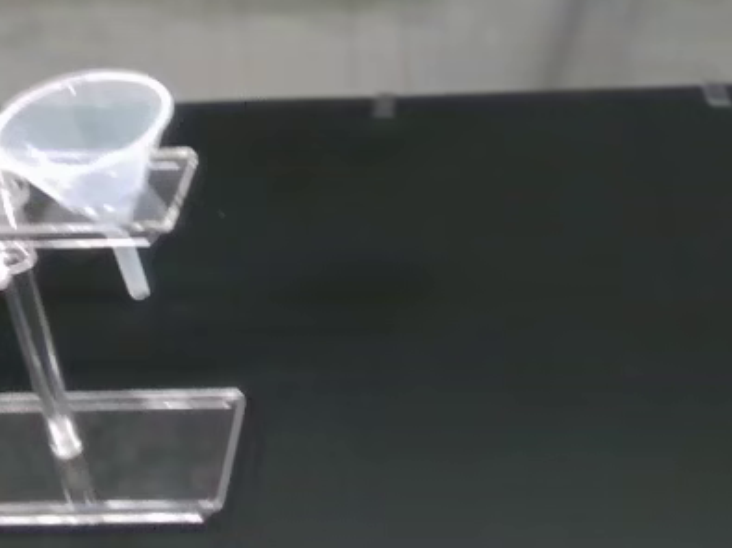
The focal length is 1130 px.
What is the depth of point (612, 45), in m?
1.474
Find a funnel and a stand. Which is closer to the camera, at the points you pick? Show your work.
Funnel: at (80, 143), depth ~ 57.1 cm
Stand: at (17, 432), depth ~ 69.5 cm
Depths: 57.1 < 69.5
Answer: funnel
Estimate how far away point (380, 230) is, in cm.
86.3
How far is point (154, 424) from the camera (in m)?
0.693
